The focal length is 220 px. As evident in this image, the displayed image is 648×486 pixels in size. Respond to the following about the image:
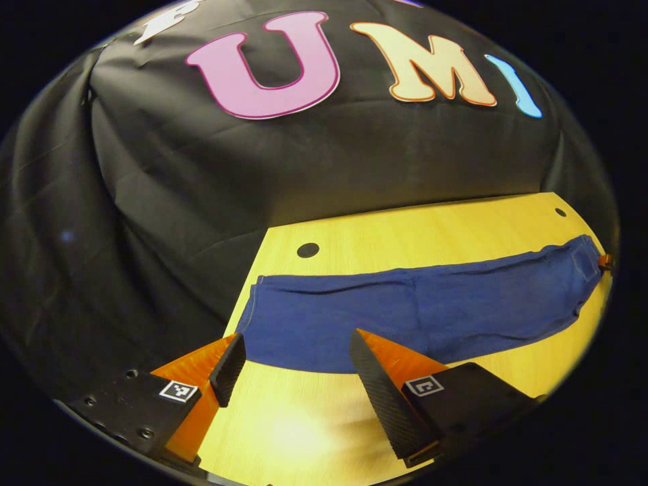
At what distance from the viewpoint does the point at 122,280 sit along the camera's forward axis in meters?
0.364

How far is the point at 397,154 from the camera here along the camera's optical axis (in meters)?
0.428

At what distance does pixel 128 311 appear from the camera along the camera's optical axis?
0.370m

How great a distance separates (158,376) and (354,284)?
1.029 feet

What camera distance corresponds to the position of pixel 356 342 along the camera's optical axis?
0.138 m

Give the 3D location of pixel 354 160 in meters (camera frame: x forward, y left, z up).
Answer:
(0.427, -0.068, 0.199)

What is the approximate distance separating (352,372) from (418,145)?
49.6cm

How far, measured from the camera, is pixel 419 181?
0.471 metres

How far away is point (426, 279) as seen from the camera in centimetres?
31.9

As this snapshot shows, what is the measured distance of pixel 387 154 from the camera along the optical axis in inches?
16.84

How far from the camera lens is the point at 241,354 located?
0.421 feet

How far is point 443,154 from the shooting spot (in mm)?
413

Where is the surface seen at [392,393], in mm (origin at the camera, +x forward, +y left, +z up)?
(68, -33, -72)

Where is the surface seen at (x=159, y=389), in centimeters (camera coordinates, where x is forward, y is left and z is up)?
(4.7, 6.2, -6.7)
